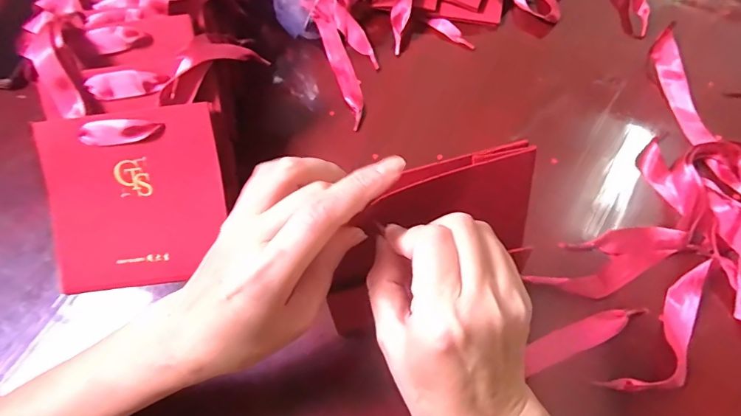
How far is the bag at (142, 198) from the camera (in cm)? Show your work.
Edge pixels: (49, 205), (229, 184)
True span ≈ 14.7 cm
Span in the image = √((229 - 49)² + (205 - 184)²) = 181 px
Focal length ≈ 440 px
Depth = focal length · true span / span in the image = 440 · 14.7 / 181 = 35.7 cm
